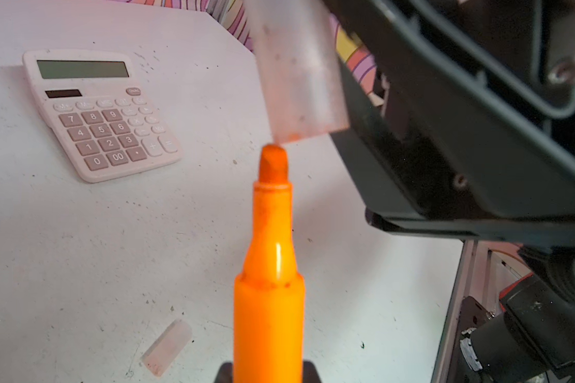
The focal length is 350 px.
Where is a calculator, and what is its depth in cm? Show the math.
Pixel: (99, 110)
Opposite edges: (64, 50), (135, 173)
Apparent size = sqrt((135 - 64)^2 + (173 - 50)^2) = 142 px
Real size ≈ 14.9 cm
Distance = focal length * real size / apparent size = 350 * 14.9 / 142 = 36.7 cm
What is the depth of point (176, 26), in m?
0.660
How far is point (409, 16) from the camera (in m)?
0.061
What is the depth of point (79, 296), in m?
0.254
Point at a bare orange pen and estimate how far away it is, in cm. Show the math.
Pixel: (267, 375)
Opposite edges: (233, 323), (302, 325)
Apparent size = sqrt((302 - 233)^2 + (325 - 323)^2) = 69 px
Real size ≈ 1.4 cm
Distance = focal length * real size / apparent size = 350 * 1.4 / 69 = 7.1 cm
